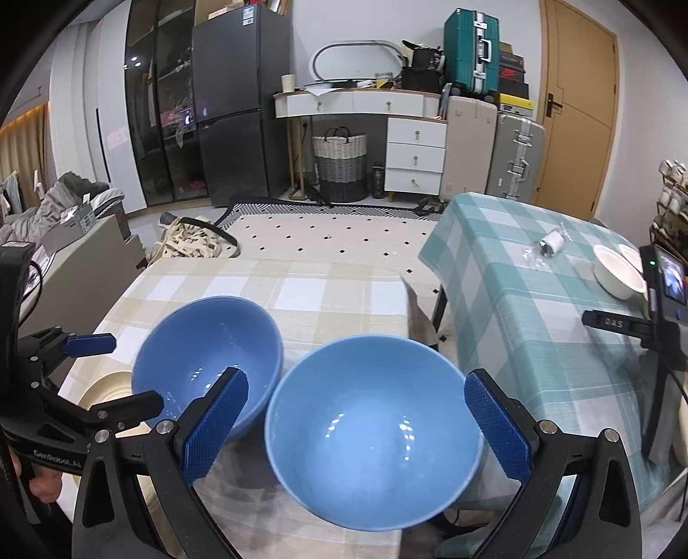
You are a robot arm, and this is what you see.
the point at (517, 344) depth (from camera): 10 inches.
the point at (373, 477) depth from viewpoint: 8 inches.
the point at (435, 139) compared to the point at (333, 191), nearer: The point at (435, 139).
